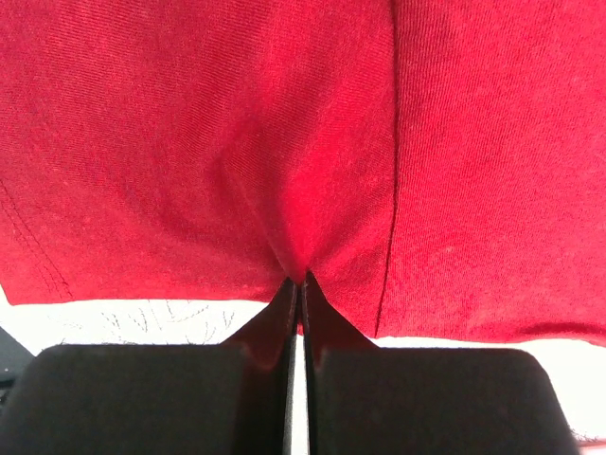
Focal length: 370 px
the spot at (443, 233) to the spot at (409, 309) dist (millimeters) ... 40
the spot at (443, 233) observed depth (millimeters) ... 129
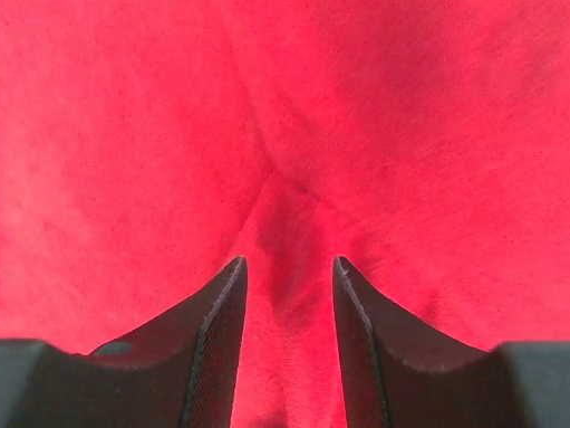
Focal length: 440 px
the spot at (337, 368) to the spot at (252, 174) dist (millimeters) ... 96
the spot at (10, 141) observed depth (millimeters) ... 174
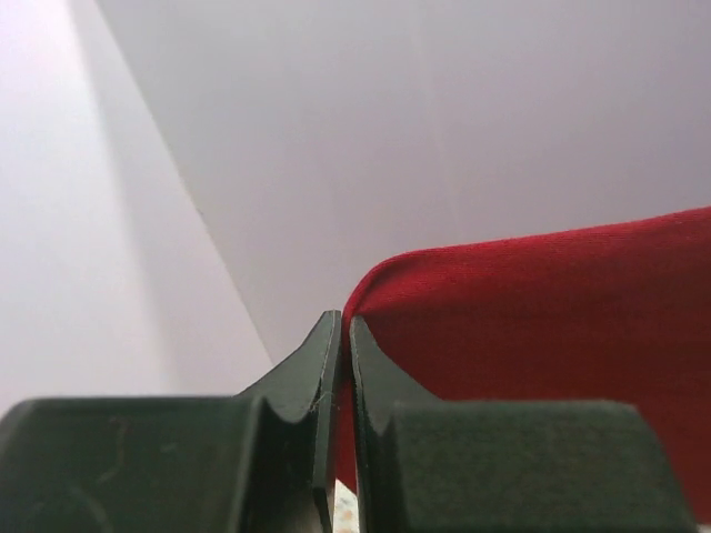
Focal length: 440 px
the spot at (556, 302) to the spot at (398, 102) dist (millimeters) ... 539
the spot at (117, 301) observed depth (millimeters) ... 454
